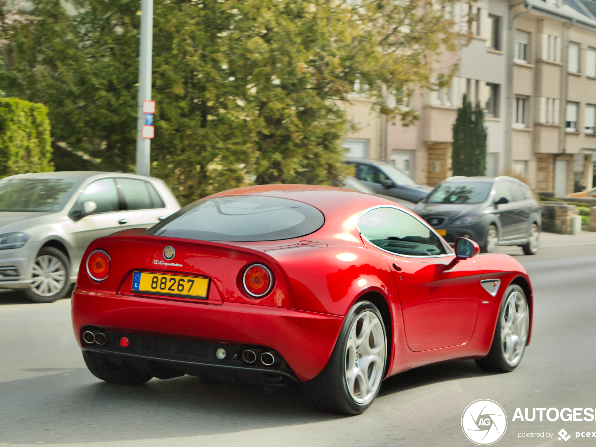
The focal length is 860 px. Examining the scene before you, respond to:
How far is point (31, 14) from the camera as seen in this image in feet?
58.0

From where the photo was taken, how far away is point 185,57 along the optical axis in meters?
16.8

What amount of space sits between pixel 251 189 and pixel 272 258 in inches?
53.8

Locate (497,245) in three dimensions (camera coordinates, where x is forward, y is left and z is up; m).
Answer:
(17.44, -4.06, -0.45)

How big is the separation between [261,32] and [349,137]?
613 inches

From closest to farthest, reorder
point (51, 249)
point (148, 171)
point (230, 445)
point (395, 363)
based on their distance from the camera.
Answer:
point (230, 445), point (395, 363), point (51, 249), point (148, 171)

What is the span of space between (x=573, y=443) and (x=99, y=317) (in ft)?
9.06

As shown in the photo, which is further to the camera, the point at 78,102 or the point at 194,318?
the point at 78,102

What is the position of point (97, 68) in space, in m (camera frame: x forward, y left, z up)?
(16.48, 3.87, 2.99)

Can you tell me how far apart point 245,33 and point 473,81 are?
85.0ft

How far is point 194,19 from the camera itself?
1670cm

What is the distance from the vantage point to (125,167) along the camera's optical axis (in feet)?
58.0

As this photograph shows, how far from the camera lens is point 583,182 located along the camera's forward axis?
54480 mm

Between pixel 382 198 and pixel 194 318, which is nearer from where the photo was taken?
pixel 194 318

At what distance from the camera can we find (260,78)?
16763mm

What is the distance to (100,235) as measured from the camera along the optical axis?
10709mm

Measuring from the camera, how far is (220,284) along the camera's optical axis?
184 inches

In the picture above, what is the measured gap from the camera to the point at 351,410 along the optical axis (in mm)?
4919

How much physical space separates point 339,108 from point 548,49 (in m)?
32.4

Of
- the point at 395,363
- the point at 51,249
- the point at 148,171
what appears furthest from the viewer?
the point at 148,171

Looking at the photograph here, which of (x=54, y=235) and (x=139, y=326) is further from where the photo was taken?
(x=54, y=235)

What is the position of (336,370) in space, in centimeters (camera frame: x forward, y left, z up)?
(474, -21, -81)

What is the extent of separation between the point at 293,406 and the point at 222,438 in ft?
2.74
